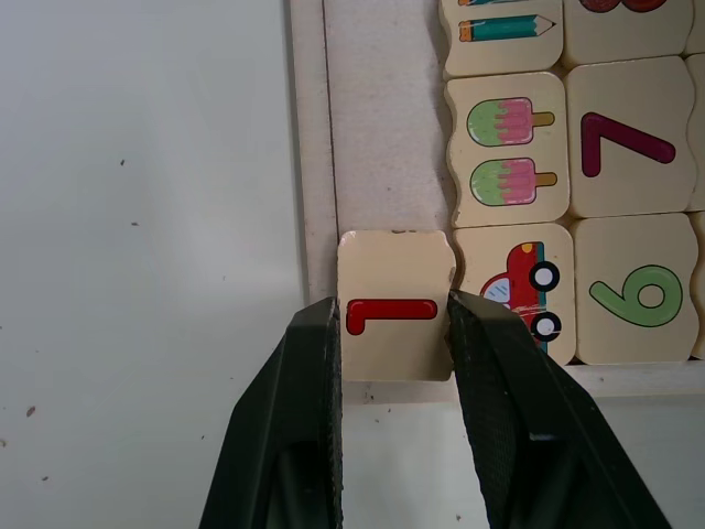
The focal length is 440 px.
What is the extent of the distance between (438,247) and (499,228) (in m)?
0.019

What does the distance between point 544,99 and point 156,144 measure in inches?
3.84

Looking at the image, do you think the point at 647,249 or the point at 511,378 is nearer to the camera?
the point at 511,378

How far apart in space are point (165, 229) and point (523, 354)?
3.60 inches

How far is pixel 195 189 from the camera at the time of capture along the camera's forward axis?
0.112 metres

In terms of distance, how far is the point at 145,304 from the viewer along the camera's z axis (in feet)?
0.377

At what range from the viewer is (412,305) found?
97 millimetres

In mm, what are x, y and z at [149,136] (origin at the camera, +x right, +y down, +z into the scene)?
(-53, -33, 113)

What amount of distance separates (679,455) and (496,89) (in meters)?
0.102

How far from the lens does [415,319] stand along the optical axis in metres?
0.096

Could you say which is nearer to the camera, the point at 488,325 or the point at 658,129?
the point at 488,325

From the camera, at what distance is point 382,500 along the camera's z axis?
0.114 meters

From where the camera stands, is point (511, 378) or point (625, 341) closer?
point (511, 378)

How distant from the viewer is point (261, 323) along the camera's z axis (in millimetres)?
113

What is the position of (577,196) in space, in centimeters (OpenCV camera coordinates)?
(5.4, -1.6, 10.4)

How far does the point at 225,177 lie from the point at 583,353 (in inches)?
3.94

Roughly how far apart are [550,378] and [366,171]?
6.4cm

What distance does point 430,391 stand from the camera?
11.0cm

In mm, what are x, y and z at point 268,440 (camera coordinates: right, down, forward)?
(-12, 25, 61)

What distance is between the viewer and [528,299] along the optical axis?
0.346 ft

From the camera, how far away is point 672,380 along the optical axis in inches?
4.20
